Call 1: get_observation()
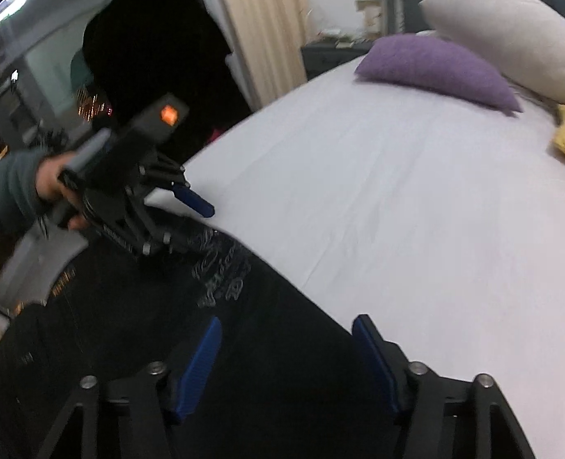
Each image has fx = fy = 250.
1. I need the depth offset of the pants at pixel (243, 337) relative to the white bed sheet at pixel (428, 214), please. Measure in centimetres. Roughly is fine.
-4
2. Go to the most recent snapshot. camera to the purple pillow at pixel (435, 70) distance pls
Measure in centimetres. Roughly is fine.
37
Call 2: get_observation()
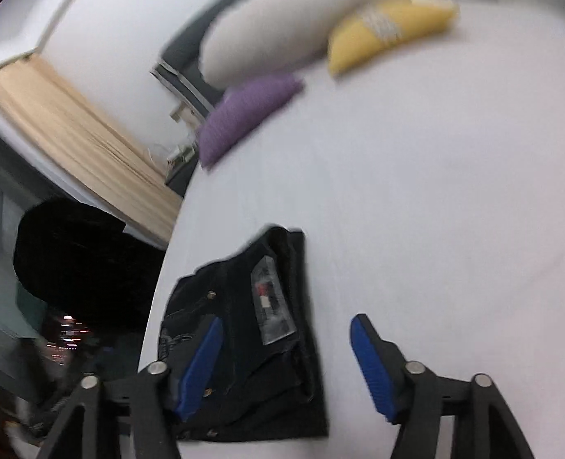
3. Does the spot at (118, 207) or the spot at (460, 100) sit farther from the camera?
spot at (118, 207)
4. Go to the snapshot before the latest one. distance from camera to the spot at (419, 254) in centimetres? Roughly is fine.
18
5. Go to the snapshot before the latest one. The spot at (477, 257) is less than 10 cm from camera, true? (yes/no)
no
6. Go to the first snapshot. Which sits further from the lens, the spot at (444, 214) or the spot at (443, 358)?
spot at (444, 214)
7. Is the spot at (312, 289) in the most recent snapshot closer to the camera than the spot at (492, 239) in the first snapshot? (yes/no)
no
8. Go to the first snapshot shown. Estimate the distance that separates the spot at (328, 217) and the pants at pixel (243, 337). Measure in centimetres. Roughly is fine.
13
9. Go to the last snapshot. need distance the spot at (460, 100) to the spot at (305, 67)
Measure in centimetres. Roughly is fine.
109
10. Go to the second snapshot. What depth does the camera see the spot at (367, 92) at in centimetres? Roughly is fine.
53
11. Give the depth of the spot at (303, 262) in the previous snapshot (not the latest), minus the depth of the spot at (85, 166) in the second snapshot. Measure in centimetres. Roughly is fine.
-116
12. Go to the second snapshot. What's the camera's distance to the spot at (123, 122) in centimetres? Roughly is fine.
190
